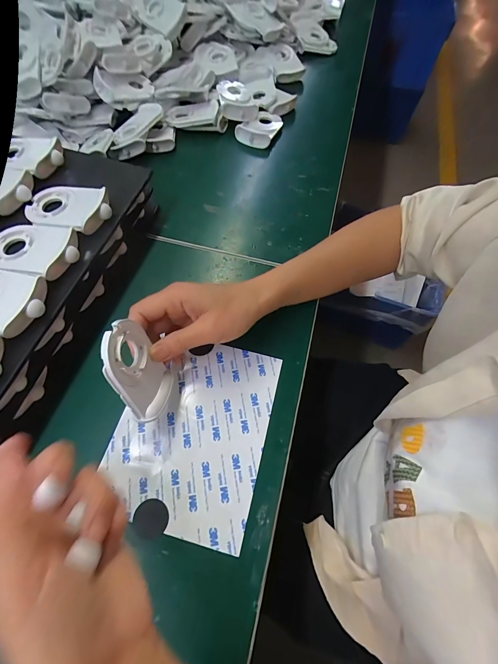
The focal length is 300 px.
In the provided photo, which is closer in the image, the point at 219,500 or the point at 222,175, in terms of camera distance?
the point at 219,500

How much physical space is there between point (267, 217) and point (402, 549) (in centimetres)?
38.2

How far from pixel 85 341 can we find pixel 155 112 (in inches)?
14.51

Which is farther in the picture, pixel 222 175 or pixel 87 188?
pixel 222 175

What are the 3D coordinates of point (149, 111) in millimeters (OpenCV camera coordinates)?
(-154, -341, 470)

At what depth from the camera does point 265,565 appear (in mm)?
244

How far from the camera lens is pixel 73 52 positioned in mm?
442

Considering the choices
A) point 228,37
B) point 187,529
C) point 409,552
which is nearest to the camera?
point 409,552

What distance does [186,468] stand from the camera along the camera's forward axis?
27.3 cm

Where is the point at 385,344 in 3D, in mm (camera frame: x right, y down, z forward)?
(545, 52, 1217)

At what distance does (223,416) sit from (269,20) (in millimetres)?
810

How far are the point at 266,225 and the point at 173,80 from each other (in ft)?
1.139

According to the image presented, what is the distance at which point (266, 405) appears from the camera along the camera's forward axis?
0.978 ft

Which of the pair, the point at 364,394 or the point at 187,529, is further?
the point at 364,394

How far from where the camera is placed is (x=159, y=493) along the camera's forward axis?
0.865 ft

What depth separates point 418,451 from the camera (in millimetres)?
249

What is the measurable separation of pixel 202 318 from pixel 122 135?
14.53 inches

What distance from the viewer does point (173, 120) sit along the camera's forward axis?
49.2 centimetres

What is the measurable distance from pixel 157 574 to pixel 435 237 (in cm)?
38.4

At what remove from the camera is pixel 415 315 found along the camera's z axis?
42.42 inches

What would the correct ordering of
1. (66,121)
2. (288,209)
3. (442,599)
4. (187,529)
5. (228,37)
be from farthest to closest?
(228,37)
(66,121)
(288,209)
(187,529)
(442,599)

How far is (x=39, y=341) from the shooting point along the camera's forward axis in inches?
10.85

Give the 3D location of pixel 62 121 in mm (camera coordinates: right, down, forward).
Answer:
(-289, -326, 471)
